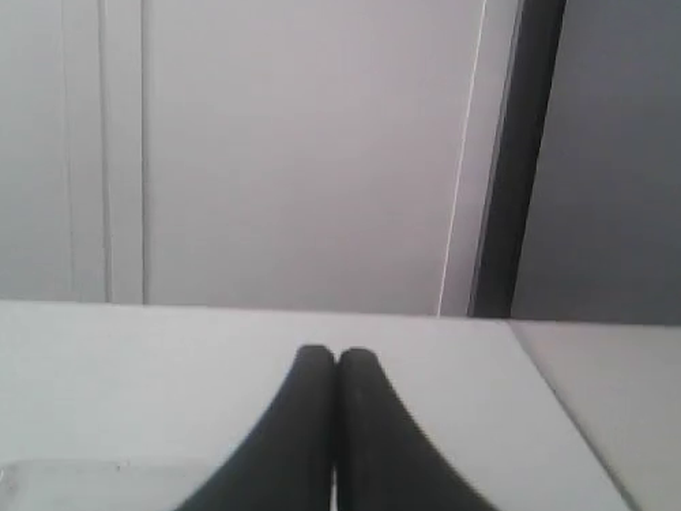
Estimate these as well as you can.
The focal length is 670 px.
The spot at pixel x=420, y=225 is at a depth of 123.3 cm.
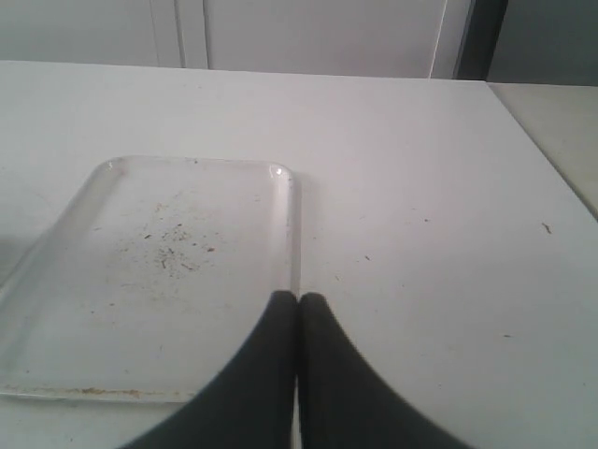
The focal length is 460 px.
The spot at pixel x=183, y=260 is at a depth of 36.5 cm.
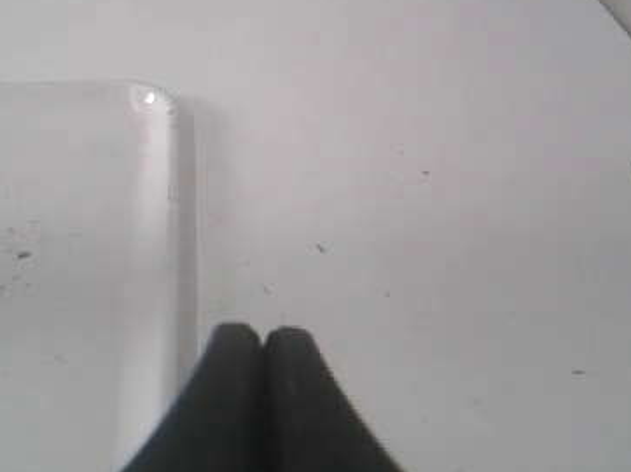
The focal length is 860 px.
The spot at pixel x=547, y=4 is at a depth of 57.7 cm.
